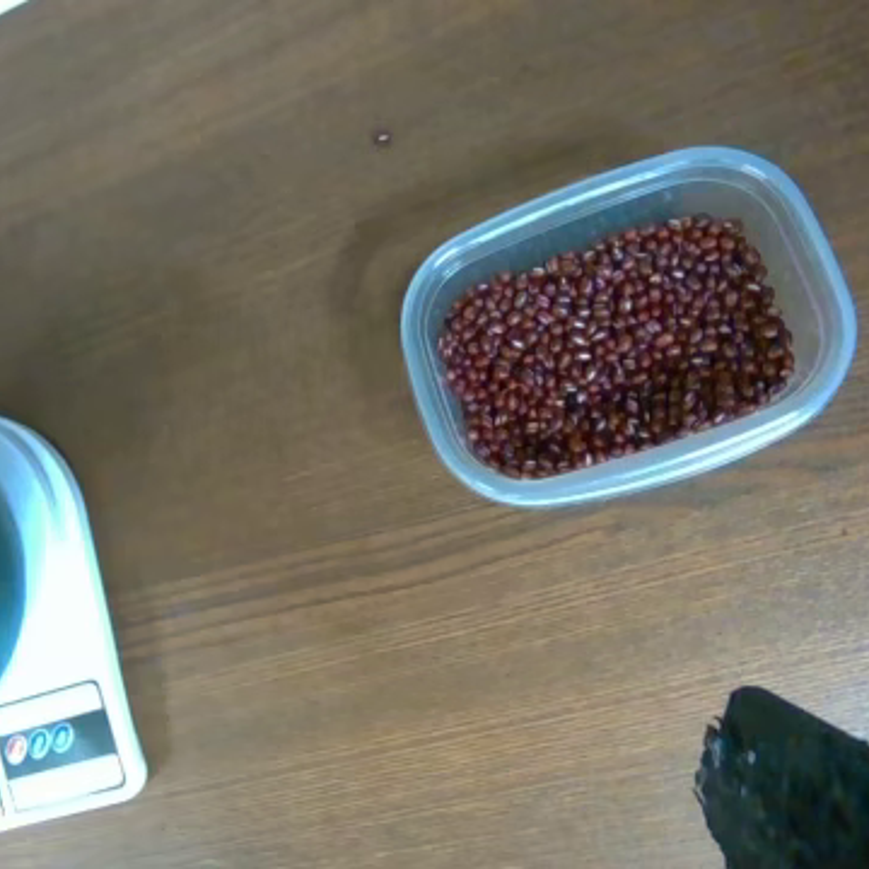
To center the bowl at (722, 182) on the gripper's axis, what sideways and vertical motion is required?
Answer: Right by 0.14 m and up by 0.03 m.
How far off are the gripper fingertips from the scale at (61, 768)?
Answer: Approximately 0.36 m.
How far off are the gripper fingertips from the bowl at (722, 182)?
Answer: Approximately 0.29 m.
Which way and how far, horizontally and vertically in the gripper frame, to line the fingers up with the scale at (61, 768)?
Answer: Left by 0.15 m and down by 0.25 m.
